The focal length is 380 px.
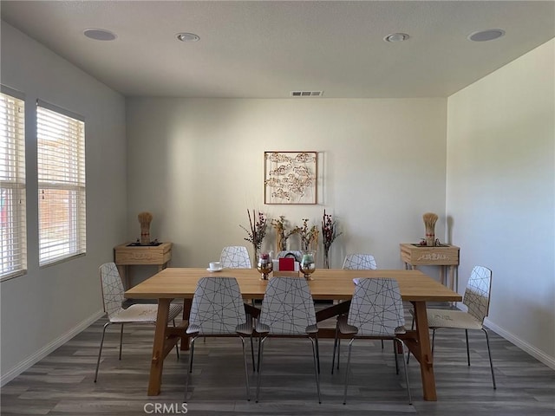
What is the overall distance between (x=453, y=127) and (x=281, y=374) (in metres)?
3.78

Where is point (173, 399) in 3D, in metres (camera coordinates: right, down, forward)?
(-0.71, 1.31, 2.61)

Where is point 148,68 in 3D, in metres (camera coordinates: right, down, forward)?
(-1.30, -1.41, 3.86)

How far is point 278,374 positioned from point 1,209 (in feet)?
7.93

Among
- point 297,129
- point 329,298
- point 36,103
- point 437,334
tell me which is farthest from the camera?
point 297,129

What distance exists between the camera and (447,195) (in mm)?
5129

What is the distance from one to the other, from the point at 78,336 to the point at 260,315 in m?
2.25

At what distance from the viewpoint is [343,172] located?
5137 millimetres

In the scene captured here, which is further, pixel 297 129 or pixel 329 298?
pixel 297 129

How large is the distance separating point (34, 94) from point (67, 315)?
2.02 m

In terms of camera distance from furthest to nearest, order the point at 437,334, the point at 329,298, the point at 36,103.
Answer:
the point at 437,334 > the point at 36,103 > the point at 329,298

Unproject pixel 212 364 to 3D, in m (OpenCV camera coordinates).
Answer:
(-0.54, 1.30, 3.18)

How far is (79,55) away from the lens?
353 centimetres

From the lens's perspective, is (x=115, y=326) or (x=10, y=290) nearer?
(x=10, y=290)

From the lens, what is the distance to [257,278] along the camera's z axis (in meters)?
3.05

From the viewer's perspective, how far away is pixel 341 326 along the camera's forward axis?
279cm

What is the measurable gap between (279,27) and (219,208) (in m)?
2.77

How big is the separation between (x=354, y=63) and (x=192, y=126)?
2357 mm

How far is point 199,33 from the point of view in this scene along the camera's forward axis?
2.98 metres

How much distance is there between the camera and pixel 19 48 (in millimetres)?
2977

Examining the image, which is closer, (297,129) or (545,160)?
(545,160)

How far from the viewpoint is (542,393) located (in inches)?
107

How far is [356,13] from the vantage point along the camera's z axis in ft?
8.70
